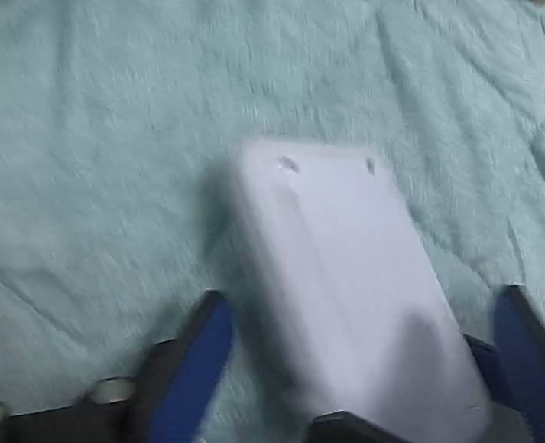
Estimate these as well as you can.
Prompt: From where this photo was taken, how far away is point [136, 21] in centimetres? Roughly is fine. Return JSON.
Response: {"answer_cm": 17}

Prompt: From where this photo was taken, how far away is point [459, 136] in centimetres? Roughly is fine. Return JSON.
Response: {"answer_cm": 22}

Prompt: From where this photo was taken, how far away is point [150, 49] in centimetres? Roughly is fine. Return JSON.
Response: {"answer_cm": 17}

Prompt: From where this photo was taken, how far away is point [118, 228] in centimetres? Roughly is fine. Return JSON.
Response: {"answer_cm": 15}

Prompt: From where this photo was taken, how far away is point [12, 239] in centimetres? Roughly is fine. Return JSON.
Response: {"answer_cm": 13}

Prompt: From where this photo was taken, how far away is point [77, 187] in centimetres? Roughly is fine. Return JSON.
Response: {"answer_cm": 15}

Prompt: the depth at point [471, 194] in centimetres? Roughly is fine. Return JSON.
Response: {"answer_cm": 21}

